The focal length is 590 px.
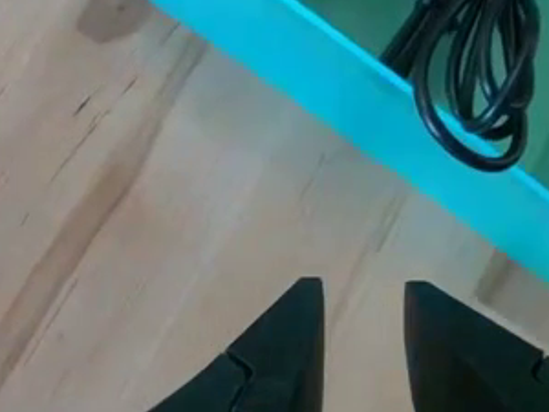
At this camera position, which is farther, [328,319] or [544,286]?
[544,286]

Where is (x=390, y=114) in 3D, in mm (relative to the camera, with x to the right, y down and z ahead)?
(32, -25, 161)

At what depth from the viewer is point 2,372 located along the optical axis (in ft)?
0.58

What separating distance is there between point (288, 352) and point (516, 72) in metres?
0.10

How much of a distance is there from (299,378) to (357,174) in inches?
5.87

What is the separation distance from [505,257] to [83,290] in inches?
6.04

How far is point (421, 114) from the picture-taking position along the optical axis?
134 millimetres

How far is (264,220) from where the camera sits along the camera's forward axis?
202 mm

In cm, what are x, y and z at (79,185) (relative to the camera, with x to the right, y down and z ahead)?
(-6.1, -0.6, 18.8)

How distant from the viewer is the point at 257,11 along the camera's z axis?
0.498 ft

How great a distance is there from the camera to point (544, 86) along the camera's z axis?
0.24m

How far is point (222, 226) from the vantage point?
0.20 m

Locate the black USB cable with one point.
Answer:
(485, 8)

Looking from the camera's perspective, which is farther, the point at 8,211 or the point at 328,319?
the point at 328,319

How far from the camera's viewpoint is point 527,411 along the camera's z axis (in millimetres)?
59

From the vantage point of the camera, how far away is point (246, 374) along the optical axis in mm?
69

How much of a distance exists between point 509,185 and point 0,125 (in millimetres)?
150

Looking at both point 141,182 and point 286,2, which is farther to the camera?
point 141,182
